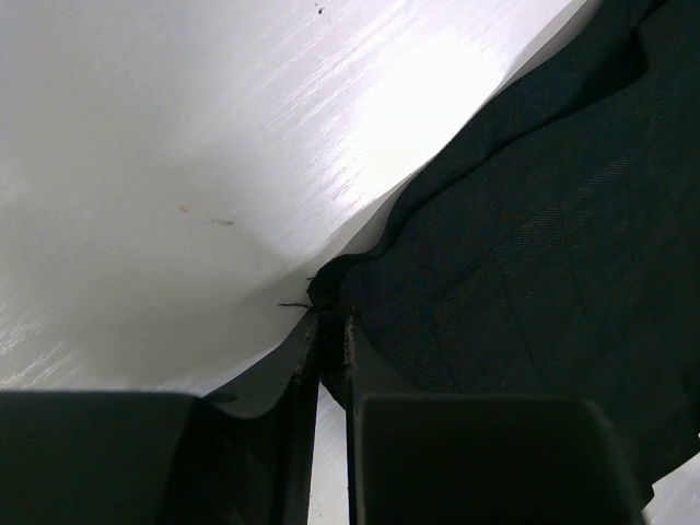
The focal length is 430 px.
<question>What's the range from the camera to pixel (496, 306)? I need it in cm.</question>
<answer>20.1</answer>
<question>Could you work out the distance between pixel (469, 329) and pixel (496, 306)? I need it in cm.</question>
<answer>1.8</answer>
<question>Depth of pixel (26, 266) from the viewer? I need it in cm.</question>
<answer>10.2</answer>
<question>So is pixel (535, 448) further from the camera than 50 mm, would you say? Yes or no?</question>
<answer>No.</answer>
